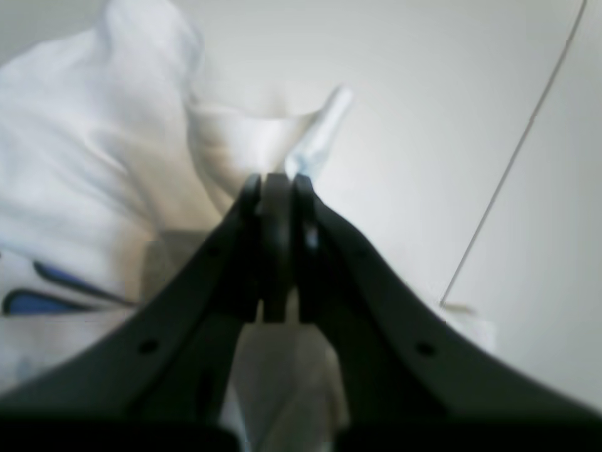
Check which of point <501, 123> and point <382, 279> is farther from the camera.

point <501, 123>

Check which of point <572, 285> and point <374, 337> is farther from the camera.

point <572, 285>

Tell me the distance from the camera to point <520, 185>. Answer in millimetres. Just the number.

189

I'd like the distance from the camera to point <313, 81>. Answer in millimetres. Just the number.

174

